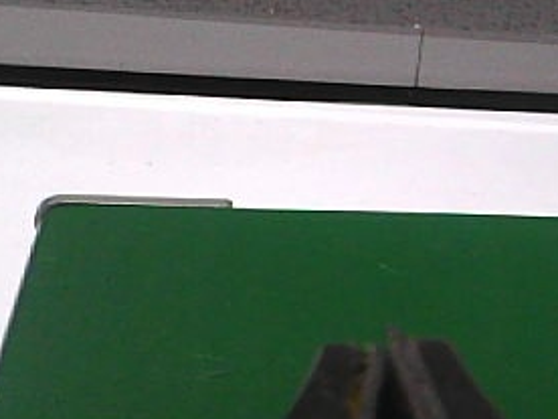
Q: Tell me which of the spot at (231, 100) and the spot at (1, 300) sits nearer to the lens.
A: spot at (1, 300)
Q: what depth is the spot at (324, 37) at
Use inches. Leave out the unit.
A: 22.8
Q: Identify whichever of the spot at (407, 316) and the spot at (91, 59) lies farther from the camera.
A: spot at (91, 59)
